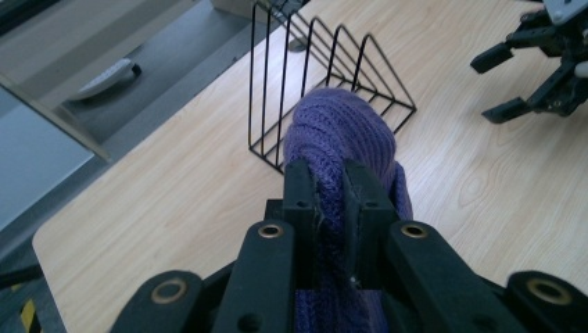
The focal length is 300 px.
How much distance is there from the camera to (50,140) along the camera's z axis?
1210 mm

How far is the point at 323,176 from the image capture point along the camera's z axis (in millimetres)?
98

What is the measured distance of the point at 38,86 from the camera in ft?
3.69

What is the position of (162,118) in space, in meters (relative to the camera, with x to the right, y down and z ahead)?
(-0.645, -0.236, 1.472)

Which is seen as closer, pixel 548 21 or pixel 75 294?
pixel 548 21

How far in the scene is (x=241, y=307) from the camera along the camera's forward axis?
1.98 inches

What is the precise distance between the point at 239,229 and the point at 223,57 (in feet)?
4.76

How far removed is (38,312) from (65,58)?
97.5cm

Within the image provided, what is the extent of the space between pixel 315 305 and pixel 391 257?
0.112 ft

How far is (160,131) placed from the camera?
0.53 m

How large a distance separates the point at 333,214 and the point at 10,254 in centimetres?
174.8

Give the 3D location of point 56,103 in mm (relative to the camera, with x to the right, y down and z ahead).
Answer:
(-953, -253, 1193)

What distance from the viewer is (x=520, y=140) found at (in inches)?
14.12

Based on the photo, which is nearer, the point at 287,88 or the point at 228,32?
the point at 287,88

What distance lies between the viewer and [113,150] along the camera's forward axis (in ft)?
4.70

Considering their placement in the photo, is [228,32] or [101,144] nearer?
[101,144]

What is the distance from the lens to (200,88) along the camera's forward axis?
153.6 centimetres
